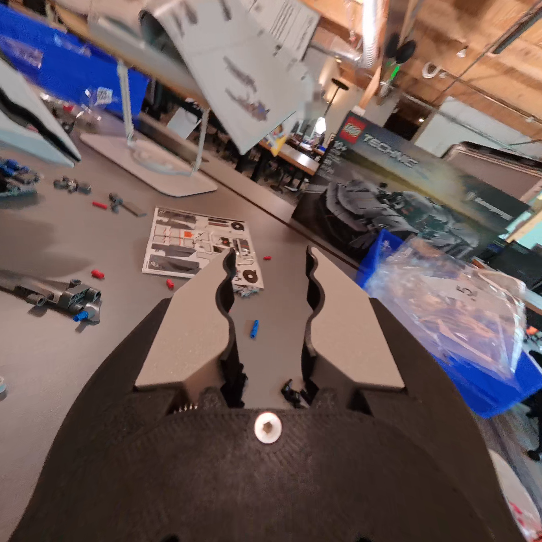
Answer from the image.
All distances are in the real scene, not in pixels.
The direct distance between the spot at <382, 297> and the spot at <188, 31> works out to 46.6 cm.
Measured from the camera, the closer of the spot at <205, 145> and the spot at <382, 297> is the spot at <382, 297>.
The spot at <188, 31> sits 31.7 cm from the camera.
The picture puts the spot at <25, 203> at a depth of 25.0 cm.
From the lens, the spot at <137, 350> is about 7.1 cm away.
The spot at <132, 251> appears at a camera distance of 26.7 cm.
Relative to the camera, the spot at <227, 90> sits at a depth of 36.1 cm.
